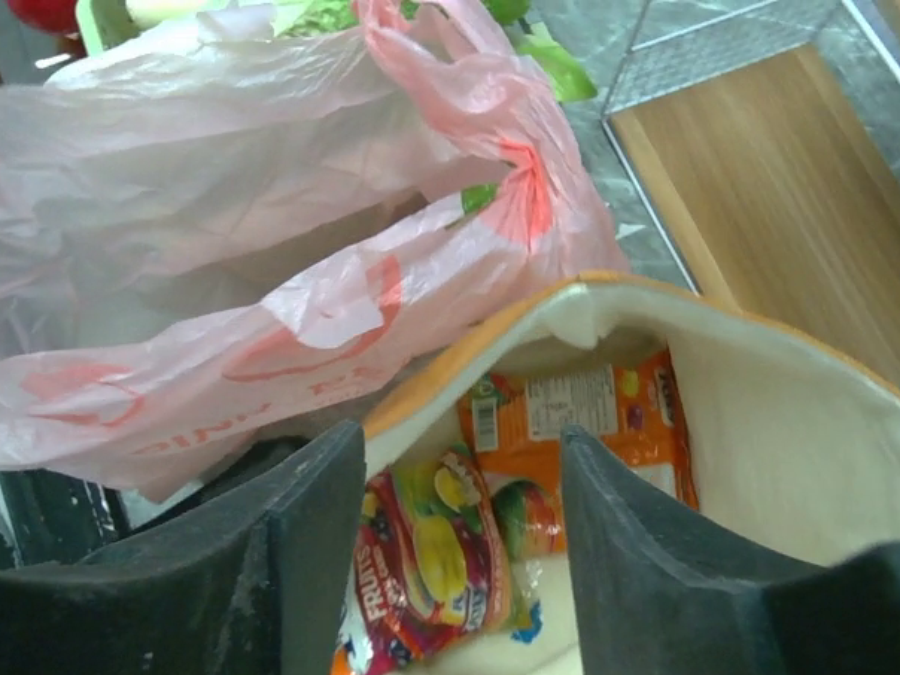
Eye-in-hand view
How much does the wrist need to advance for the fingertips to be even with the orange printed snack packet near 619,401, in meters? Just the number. 0.173
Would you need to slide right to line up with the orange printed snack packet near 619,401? Yep.
